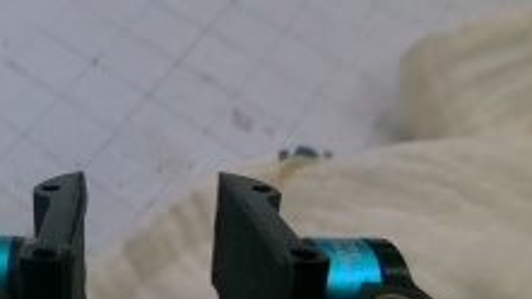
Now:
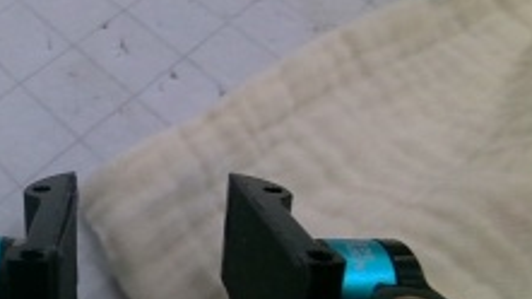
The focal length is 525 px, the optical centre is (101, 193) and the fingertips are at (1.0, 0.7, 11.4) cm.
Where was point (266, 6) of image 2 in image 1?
[113, 150]
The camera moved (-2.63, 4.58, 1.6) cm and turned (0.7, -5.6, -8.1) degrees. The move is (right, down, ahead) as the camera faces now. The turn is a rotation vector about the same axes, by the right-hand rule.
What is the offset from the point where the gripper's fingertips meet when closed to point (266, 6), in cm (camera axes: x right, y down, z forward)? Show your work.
Match in image 1: (113, 150)
Lens distortion: small
Corrected for the turn = (113, 150) rotated by (-0.7, 5.6, 8.1) degrees = (170, 162)
Parallax in y = 162 - 6 = 156 px
Pixels from centre = 162 - 193 = -31 px
Depth = (focal length * move down - pixels from centre * move ahead) / parallax = (525 * 4.58 - (-31) * 1.6) / 156 = (2404.5 - (-49.6)) / 156 = 2454.1 / 156 = 15.7 cm
Right of the camera = (x - centre x) * depth / focal length = (266 - 101) * 15.7 / 525 = 4.9 cm
Down from the camera = (y - centre y) * depth / focal length = (6 - 193) * 15.7 / 525 = -5.6 cm
From the fingertips = (right, down, depth) - fingertips = (4.9, -5.6, 15.7) - (1.0, 0.7, 11.4) = (3.9, -6.3, 4.3) cm
Would the fingertips close on that exact spot? no
